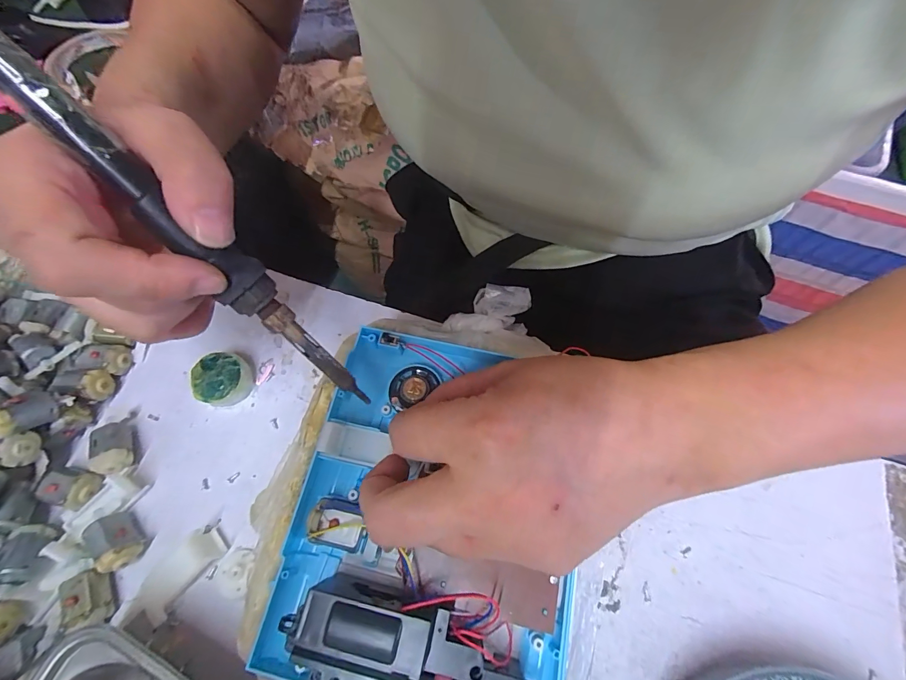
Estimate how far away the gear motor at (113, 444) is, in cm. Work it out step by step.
Opposite edges: (134, 412), (89, 469)
Actual span ≈ 4.4 cm
Span in pixels = √((134 − 89)² + (469 − 412)²) = 73 px
Focal length ≈ 390 px
Depth = focal length × actual span / span in pixels = 390 × 4.4 / 73 = 23.5 cm
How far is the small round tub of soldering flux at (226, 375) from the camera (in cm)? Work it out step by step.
Opposite edges: (189, 378), (254, 378)
Actual span ≈ 4.2 cm
Span in pixels = 254 − 189 = 65 px
Depth = focal length × actual span / span in pixels = 390 × 4.2 / 65 = 25.2 cm
